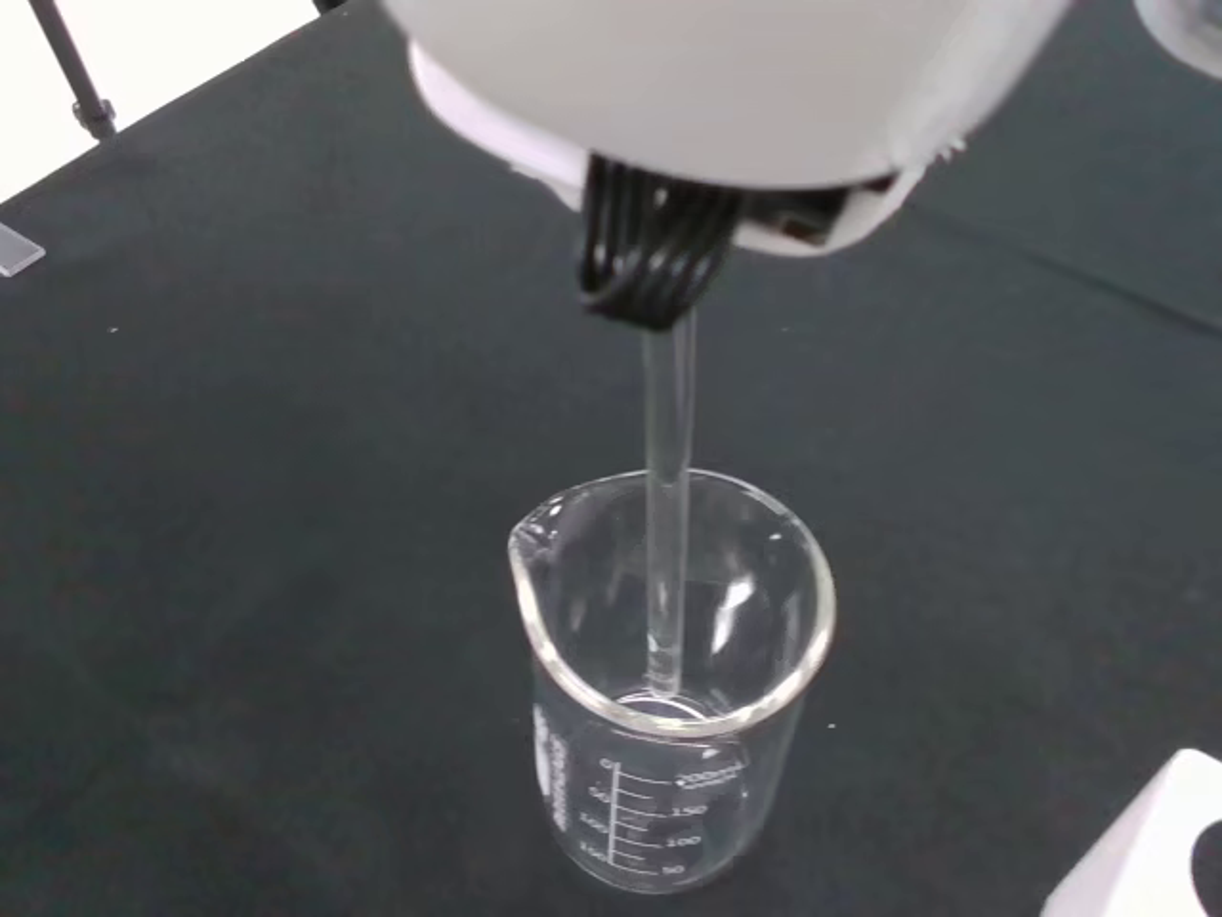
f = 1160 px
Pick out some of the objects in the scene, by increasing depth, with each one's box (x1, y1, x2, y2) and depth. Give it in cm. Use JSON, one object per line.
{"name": "white plastic object", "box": [1043, 751, 1222, 917], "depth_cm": 22.8}
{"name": "clear glass beaker", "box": [510, 472, 834, 894], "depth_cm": 25.7}
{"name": "white plastic object", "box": [0, 224, 46, 277], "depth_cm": 46.8}

